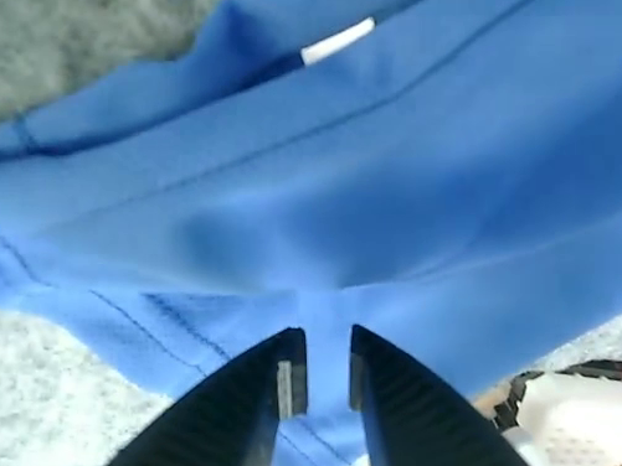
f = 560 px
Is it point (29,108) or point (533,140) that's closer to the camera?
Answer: Point (29,108)
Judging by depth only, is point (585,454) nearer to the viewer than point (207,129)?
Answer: No
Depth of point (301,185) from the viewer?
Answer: 12.4 cm
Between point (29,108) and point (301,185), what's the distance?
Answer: 5.4 cm
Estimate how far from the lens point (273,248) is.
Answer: 13.6 cm
